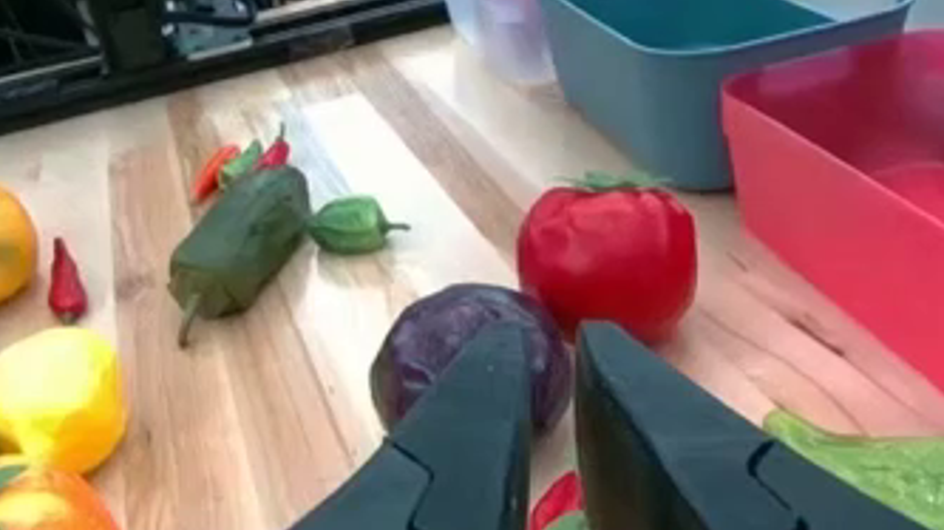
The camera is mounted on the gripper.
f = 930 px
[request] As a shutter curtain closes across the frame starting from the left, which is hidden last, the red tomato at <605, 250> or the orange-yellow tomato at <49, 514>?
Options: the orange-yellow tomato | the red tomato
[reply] the red tomato
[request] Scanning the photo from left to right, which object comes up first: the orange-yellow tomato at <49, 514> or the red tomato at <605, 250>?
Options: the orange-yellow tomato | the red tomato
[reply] the orange-yellow tomato
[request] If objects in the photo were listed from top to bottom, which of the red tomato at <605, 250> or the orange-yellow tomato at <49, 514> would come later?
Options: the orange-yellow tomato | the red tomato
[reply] the orange-yellow tomato
